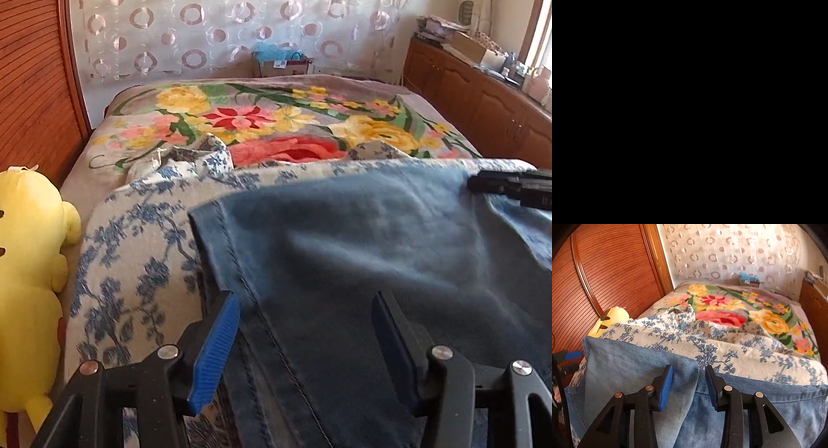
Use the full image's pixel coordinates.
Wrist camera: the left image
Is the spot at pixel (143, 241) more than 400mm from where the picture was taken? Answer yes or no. no
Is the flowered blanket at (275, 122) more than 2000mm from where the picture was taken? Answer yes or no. no
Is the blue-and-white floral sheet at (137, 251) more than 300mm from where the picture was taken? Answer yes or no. no
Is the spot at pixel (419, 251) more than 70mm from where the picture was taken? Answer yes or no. yes
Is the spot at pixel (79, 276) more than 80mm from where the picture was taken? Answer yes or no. yes
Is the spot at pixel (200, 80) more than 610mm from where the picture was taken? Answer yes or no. yes
